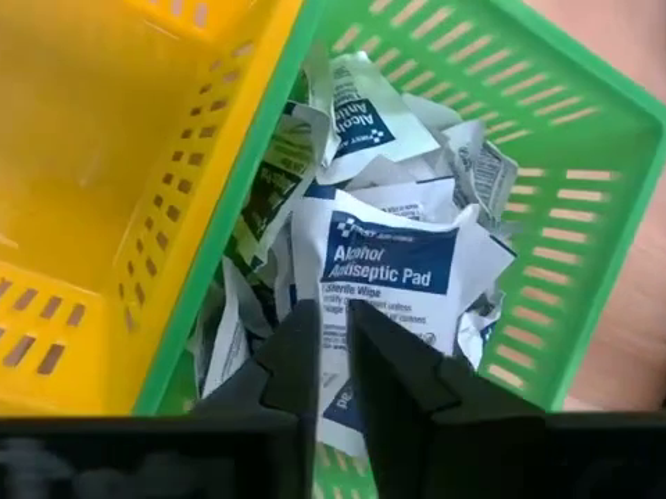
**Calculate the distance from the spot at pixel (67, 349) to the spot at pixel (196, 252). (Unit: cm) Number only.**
4.6

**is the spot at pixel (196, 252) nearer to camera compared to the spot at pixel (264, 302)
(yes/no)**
Yes

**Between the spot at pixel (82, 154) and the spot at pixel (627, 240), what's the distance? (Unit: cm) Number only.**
16.4

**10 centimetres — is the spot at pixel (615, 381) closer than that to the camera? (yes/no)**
No

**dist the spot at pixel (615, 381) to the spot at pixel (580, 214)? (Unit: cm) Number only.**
12.4

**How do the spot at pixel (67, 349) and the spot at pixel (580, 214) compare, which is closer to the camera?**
spot at pixel (67, 349)

